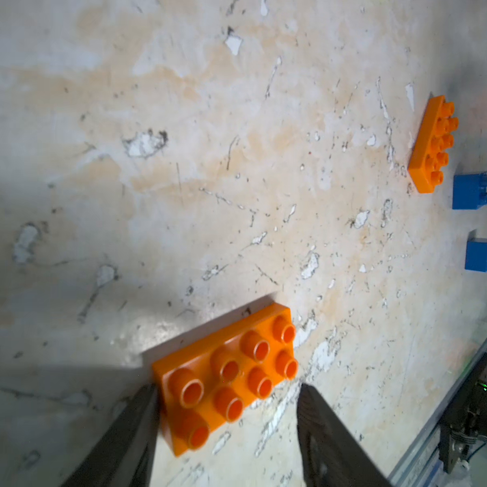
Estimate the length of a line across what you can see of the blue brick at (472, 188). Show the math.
Real span ≈ 3.2 cm
Edges: (472, 174), (472, 209)
Span in the image = 209 - 174 = 35 px
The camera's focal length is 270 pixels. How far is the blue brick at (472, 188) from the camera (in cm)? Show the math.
Depth = focal length · real span / span in the image = 270 · 3.2 / 35 = 24.7 cm
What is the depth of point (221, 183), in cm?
10.8
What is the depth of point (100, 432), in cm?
8.9
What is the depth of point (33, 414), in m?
0.078
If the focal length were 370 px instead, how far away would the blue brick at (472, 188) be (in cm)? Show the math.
Depth = focal length · real span / span in the image = 370 · 3.2 / 35 = 33.8 cm
